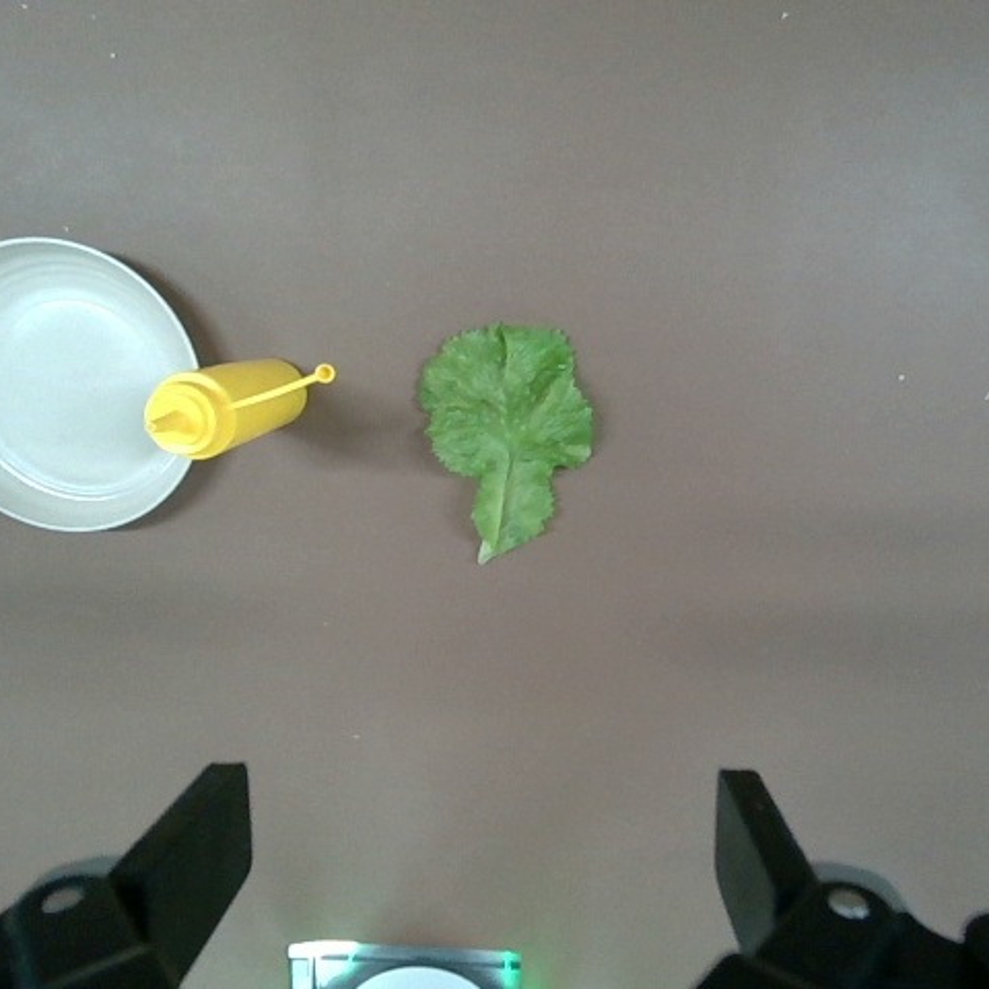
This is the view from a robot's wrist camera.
Seen from the reverse side of a transparent slide of this photo, which side of the leaf is the yellow squeeze bottle at (211,411) on: right or left?

right

If a robot that mixes up left and right were told to grab the one on the right in this view, which of the leaf or the yellow squeeze bottle at (211,411) would it grab?

the yellow squeeze bottle

